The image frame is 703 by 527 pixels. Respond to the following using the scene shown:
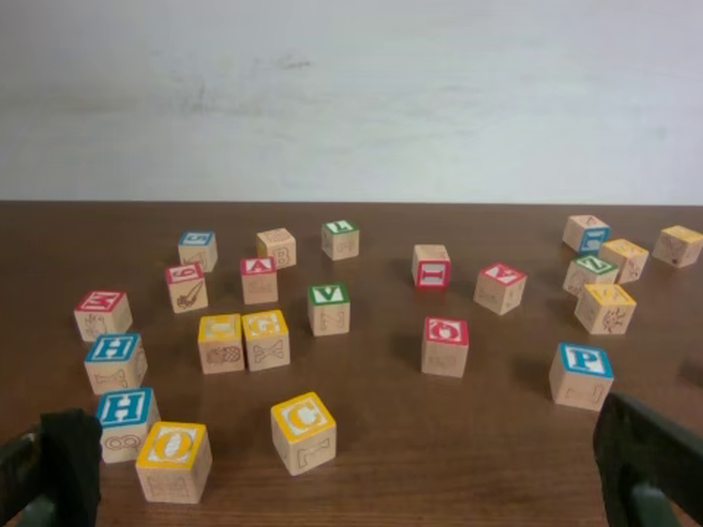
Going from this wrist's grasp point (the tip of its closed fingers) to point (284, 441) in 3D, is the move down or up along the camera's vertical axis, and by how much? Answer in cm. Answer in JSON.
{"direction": "down", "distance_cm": 6.6}

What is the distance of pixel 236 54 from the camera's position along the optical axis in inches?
21.32

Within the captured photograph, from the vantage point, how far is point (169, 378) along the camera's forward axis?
0.34m

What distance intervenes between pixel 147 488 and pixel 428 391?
0.19 m

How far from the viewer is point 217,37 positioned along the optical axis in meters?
0.53

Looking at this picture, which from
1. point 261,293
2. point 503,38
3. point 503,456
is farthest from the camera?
point 503,38

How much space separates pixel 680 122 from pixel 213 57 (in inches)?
22.60

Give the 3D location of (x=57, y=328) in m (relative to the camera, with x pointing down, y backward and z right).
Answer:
(0.055, -0.390, -0.249)

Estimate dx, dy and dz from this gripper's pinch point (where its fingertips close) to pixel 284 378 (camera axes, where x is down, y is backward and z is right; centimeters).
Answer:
(4.9, -24.8, -4.4)

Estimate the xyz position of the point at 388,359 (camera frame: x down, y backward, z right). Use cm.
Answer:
(7.4, -37.0, 2.8)

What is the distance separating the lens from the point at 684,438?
0.236 feet

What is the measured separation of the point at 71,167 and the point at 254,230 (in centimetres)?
26.8

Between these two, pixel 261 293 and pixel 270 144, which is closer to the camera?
pixel 261 293

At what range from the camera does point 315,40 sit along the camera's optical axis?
537 millimetres

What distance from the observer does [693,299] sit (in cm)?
45.9

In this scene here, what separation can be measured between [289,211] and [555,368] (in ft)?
1.24

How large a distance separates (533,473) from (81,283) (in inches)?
16.60

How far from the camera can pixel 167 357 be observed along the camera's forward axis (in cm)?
36.0

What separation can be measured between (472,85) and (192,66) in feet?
1.08

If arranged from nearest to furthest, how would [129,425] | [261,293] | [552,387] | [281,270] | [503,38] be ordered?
1. [129,425]
2. [552,387]
3. [261,293]
4. [281,270]
5. [503,38]

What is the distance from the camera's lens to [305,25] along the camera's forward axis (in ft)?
1.74

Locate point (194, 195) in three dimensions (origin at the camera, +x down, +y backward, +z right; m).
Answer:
(-0.091, -0.628, -0.211)

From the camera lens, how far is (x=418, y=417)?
31.8 centimetres

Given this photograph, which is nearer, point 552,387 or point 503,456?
point 503,456

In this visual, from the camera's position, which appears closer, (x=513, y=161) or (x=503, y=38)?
(x=503, y=38)

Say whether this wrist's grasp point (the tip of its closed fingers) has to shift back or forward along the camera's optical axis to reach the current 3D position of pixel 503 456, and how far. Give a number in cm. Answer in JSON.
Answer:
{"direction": "forward", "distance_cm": 20.0}

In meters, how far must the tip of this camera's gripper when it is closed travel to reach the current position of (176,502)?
0.21
